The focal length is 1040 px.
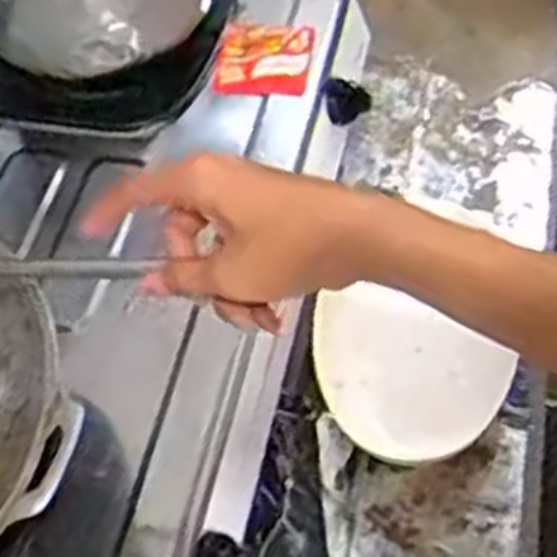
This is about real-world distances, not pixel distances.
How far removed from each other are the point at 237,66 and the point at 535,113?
0.925ft

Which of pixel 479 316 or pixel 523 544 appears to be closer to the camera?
pixel 479 316

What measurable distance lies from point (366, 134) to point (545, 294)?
0.493 meters

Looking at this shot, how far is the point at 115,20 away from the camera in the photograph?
777mm

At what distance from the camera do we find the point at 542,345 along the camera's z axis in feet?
1.568

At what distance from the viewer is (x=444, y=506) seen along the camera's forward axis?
0.756m

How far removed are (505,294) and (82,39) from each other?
1.442ft

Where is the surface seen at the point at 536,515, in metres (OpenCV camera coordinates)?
(0.183, 0.168, 0.737)

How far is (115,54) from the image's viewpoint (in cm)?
79.8

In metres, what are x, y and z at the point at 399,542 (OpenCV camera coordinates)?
(0.086, 0.187, 0.747)

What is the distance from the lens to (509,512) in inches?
29.19

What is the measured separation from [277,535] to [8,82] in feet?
1.406

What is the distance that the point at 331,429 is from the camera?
79.0 centimetres

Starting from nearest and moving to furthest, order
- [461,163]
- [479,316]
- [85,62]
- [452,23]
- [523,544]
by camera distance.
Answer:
[479,316] → [523,544] → [85,62] → [461,163] → [452,23]

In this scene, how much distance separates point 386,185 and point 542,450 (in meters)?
0.277

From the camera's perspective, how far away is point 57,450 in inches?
21.70

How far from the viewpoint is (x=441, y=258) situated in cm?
46.4

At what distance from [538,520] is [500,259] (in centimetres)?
33.8

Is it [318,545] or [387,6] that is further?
[387,6]

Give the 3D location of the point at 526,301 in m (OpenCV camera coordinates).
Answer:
(0.113, 0.011, 0.468)

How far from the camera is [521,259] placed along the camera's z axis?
0.462 m

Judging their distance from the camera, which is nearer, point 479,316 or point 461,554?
point 479,316

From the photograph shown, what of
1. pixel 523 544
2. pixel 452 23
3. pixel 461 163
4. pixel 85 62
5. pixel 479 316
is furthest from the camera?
pixel 452 23
